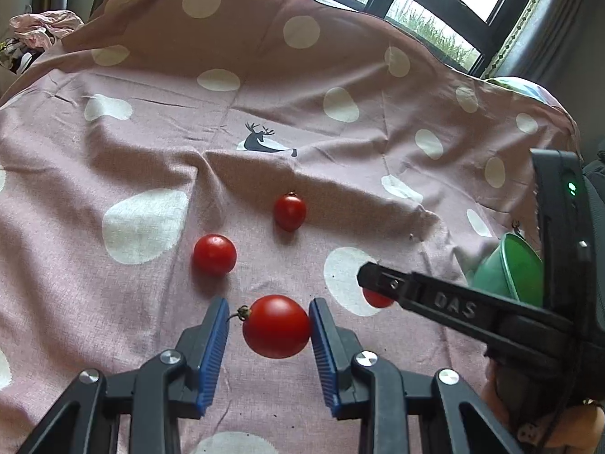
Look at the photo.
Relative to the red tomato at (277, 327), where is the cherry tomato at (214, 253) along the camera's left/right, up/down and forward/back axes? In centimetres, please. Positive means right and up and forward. -4.0, 2.3, 8.1
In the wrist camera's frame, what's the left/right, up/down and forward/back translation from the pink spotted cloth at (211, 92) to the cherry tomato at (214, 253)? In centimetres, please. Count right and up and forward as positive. 4.7, -21.5, -16.6
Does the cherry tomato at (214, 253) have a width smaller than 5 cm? Yes.
